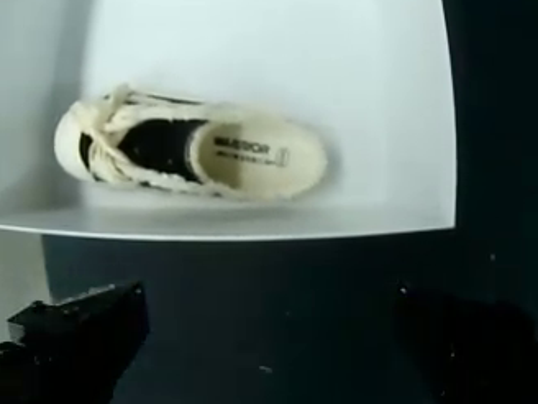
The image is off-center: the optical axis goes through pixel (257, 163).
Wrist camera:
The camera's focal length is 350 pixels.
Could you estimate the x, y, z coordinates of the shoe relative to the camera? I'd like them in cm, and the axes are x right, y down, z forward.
(-11.8, -2.6, 28.6)

